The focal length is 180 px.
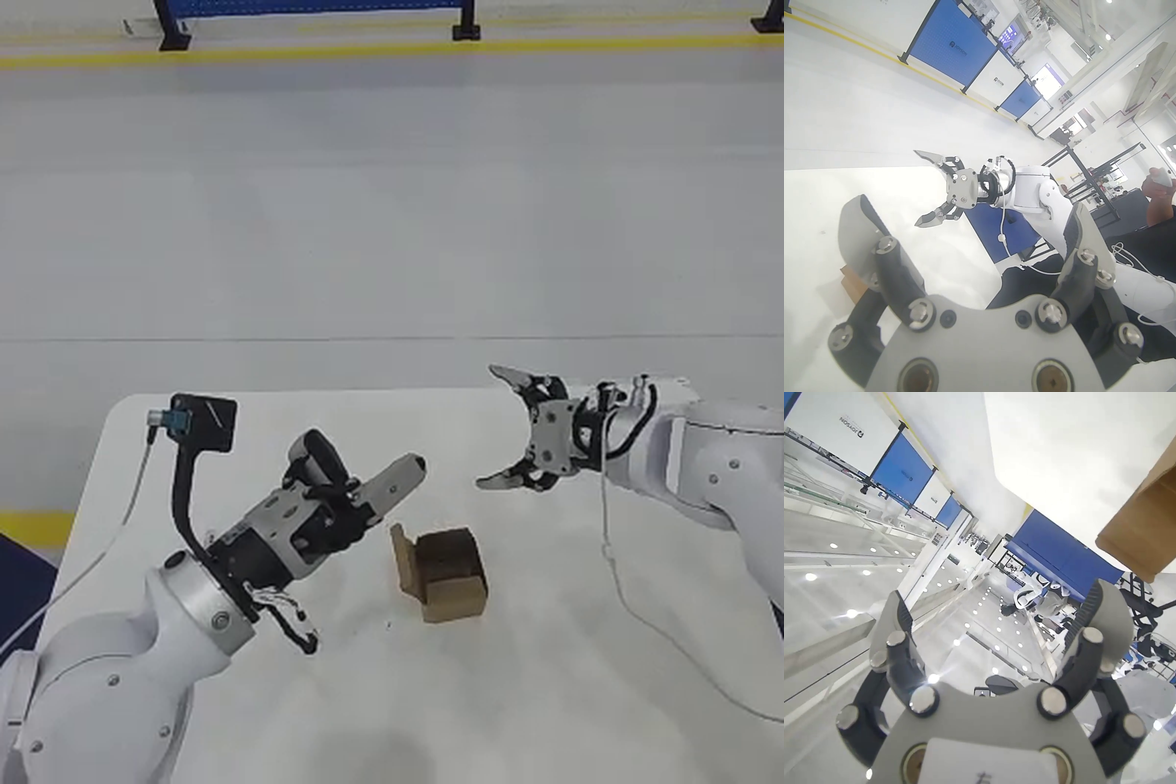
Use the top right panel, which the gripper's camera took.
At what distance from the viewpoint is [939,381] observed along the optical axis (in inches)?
1.68

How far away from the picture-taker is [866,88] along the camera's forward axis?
1.872 metres

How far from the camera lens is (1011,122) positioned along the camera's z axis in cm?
561.6

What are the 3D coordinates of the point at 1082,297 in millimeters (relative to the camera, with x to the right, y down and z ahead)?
(40, 39, 65)

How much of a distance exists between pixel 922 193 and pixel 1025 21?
20.722 ft

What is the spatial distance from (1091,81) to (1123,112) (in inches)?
84.87

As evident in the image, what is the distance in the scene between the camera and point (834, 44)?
1.885 metres

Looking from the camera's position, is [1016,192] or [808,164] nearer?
[1016,192]

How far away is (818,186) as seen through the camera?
1.506 ft

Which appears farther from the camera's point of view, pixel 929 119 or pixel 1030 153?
pixel 1030 153

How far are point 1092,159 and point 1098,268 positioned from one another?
7.207 metres

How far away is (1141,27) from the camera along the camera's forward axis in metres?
3.495

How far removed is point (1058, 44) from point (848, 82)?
6441 mm

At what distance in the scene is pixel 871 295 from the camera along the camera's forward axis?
75 mm

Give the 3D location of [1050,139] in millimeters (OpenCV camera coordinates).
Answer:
(2801, -2259, 6888)

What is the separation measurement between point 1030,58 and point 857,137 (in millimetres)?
6227

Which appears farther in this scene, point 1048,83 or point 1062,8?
point 1048,83

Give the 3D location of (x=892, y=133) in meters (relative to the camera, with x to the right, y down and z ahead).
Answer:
(-0.869, -0.620, 1.786)

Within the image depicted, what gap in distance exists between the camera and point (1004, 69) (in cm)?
376.9

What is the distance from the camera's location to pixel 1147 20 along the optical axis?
131.79 inches

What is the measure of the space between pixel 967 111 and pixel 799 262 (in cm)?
365.5

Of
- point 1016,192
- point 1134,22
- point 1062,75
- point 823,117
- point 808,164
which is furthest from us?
point 1062,75

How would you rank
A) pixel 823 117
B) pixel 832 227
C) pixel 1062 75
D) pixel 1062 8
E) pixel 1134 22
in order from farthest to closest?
pixel 1062 75
pixel 1062 8
pixel 1134 22
pixel 823 117
pixel 832 227
